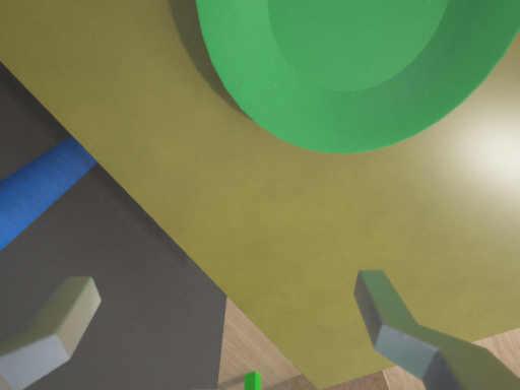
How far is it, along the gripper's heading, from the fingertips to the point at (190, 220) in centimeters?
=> 20.3
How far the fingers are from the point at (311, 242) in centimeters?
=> 26.0
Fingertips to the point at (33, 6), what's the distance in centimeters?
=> 27.4
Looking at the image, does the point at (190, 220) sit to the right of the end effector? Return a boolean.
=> False
